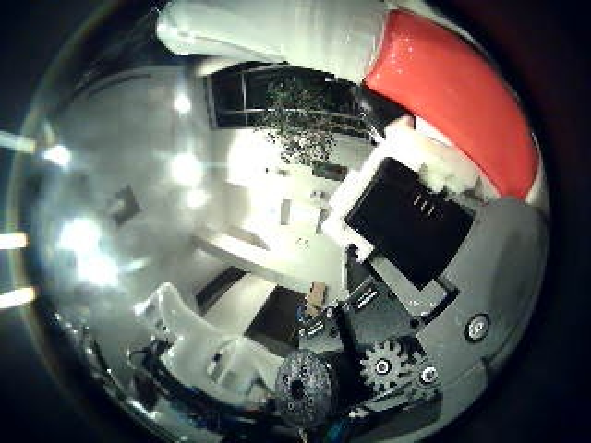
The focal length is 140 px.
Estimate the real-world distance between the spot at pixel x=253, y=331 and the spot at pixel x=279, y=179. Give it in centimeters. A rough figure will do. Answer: I'd say 425 centimeters.
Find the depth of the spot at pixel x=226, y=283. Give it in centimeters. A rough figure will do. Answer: Its depth is about 460 centimeters.
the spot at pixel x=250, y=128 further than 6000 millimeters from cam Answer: no
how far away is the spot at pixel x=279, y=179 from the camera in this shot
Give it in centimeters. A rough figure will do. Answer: Depth: 333 centimeters.
